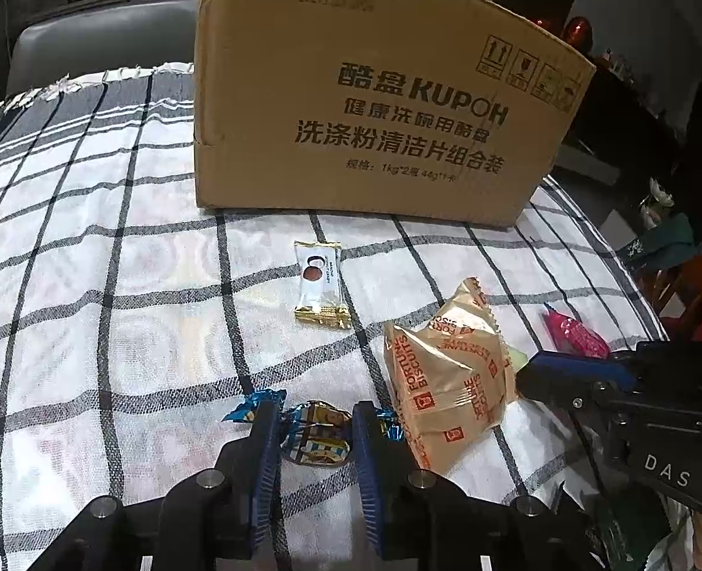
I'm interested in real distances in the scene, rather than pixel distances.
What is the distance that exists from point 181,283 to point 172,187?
87 millimetres

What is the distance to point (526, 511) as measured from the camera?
0.203 ft

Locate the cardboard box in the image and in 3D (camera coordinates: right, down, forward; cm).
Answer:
(378, 99), at (1.6, -9.5, 16.6)

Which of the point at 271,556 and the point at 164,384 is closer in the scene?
the point at 271,556

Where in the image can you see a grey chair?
(98,41)

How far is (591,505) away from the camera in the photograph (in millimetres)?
136

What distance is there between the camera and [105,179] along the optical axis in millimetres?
203

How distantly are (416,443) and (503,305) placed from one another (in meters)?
0.125

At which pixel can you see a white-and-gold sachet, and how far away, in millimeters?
(320, 285), 173 millimeters

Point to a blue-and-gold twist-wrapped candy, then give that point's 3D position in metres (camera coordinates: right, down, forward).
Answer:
(317,435), at (-0.011, 0.050, 0.113)

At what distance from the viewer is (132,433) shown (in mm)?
110

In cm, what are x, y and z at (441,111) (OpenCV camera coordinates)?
(5.1, -9.6, 17.7)

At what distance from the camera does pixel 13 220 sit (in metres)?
0.160

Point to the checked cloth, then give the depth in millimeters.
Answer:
(56, 274), 144 millimeters

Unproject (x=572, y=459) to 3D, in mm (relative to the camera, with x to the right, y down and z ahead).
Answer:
(125, 90, 153)

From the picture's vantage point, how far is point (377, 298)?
189 mm

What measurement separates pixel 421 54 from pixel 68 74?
55.1 centimetres

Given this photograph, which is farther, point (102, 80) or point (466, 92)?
point (102, 80)

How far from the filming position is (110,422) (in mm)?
110

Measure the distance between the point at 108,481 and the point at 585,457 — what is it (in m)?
0.234

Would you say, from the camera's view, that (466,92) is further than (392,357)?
Yes

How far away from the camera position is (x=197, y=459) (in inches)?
4.43
